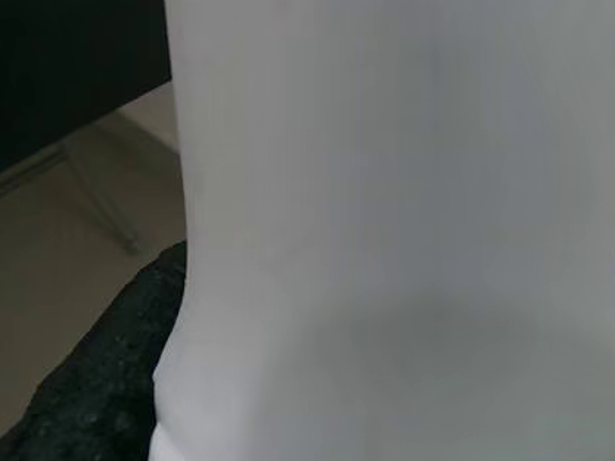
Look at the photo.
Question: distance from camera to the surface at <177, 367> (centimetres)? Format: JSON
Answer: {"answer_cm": 6.4}

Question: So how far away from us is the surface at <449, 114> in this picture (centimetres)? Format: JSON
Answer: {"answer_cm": 5.8}

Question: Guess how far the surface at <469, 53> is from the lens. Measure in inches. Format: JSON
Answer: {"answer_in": 2.2}

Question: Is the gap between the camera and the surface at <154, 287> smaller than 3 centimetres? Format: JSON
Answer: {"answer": false}

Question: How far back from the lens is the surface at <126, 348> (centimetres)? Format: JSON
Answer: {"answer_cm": 6.6}

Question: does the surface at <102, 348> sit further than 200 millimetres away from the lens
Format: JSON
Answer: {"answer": false}

